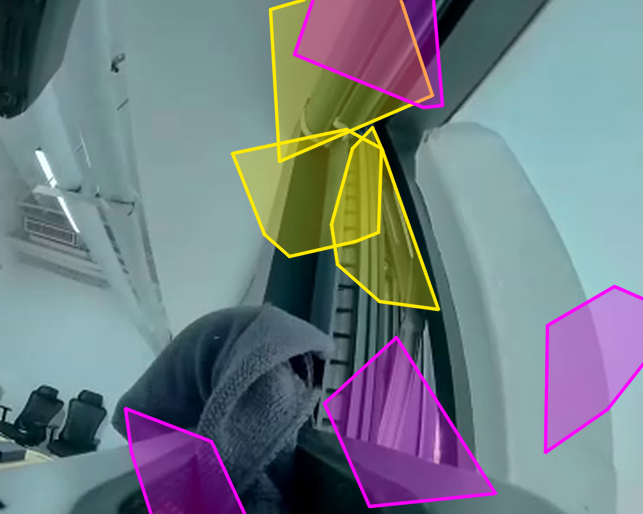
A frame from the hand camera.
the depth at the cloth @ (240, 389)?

Approx. 7.9cm.

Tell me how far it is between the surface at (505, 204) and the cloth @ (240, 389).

Approx. 20.8cm.

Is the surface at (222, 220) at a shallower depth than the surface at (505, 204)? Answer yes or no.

No.

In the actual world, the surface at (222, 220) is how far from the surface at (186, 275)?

Approx. 27.4cm.

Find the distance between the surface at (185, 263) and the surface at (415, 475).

Approx. 69.2cm.

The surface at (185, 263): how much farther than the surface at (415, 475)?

Approx. 57.5cm.

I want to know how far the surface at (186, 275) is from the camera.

Approx. 68.6cm.

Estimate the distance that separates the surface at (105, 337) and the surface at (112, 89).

Approx. 307.2cm.

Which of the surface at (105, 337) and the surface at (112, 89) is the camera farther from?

The surface at (105, 337).

